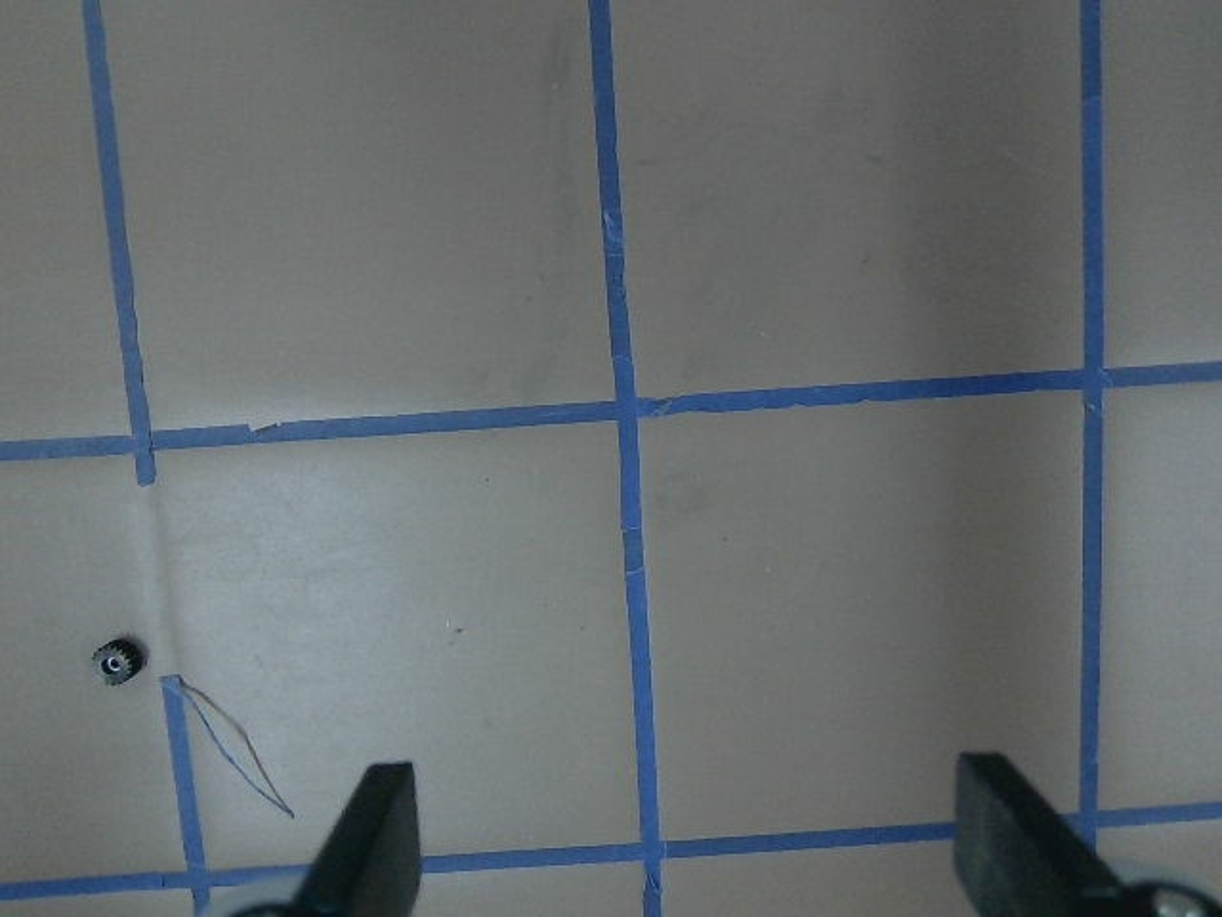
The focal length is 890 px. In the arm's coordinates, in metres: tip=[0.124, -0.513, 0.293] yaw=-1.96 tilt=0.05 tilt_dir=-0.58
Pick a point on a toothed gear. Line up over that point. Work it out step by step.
Toothed gear: pixel (117, 660)
Where the gripper would land: (635, 536)
Error right in the picture ≈ -0.267 m
Error up in the picture ≈ -0.057 m
Picture right, in the arm's axes = (cos(yaw), sin(yaw)) = (cos(-1.96), sin(-1.96)) = (-0.379, -0.925)
Picture up, in the arm's axes = (-sin(yaw), cos(yaw)) = (0.925, -0.379)
Move = error right × picture right + error up × picture up = -0.267 × (-0.379, -0.925) + (-0.057) × (0.925, -0.379) = (0.048, 0.269) m
Target = tip + move = (0.124, -0.513) + (0.048, 0.269) = (0.172, -0.244) m
Distance to move = √(0.048² + 0.269²) = 0.273 m
Lined up already (within 0.02 m)? 0.273 ≥ 0.02, so no
